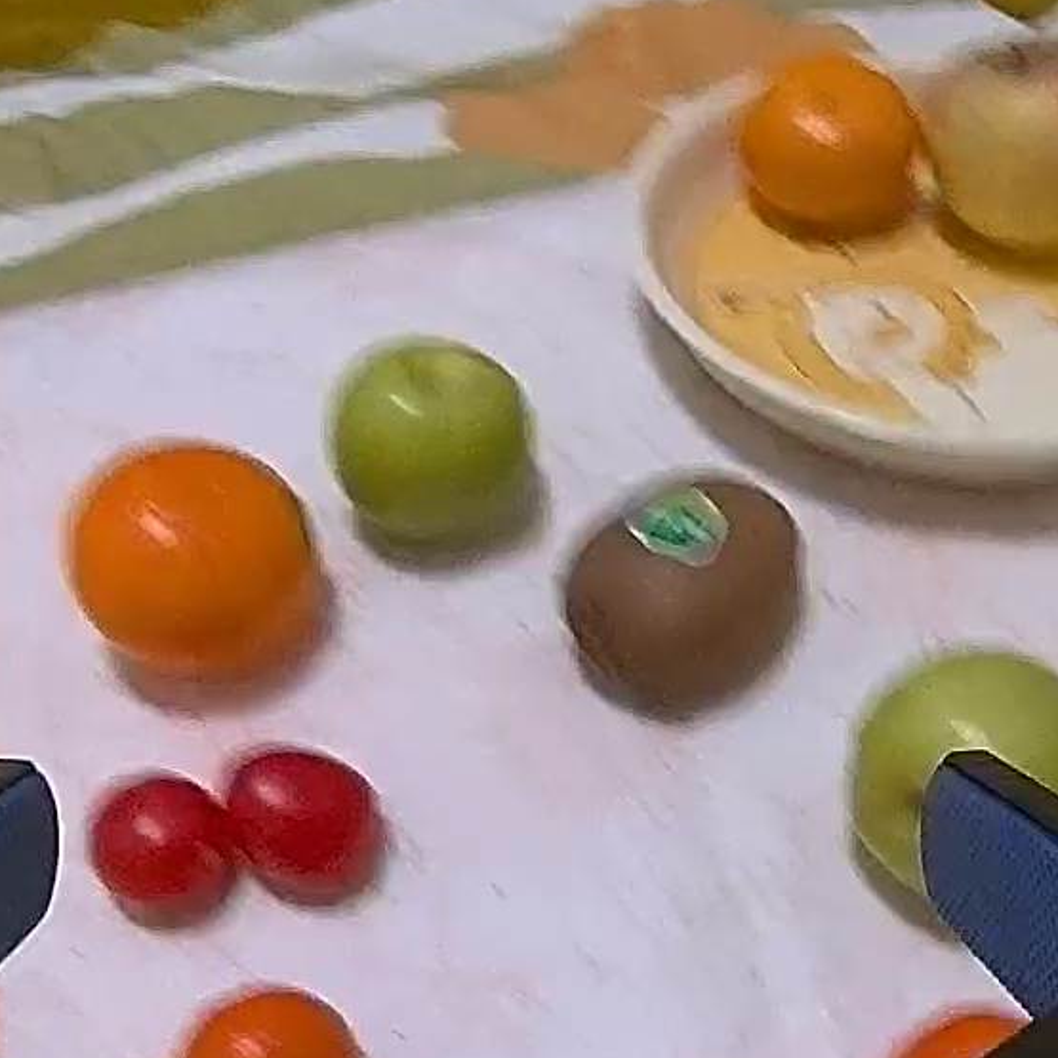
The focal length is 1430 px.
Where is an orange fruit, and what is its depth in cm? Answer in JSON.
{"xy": [187, 542], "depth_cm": 32.9}
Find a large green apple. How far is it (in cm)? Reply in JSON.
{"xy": [1003, 706], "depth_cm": 27.3}
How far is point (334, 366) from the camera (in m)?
0.44
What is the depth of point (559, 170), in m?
0.81
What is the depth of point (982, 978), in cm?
27.6
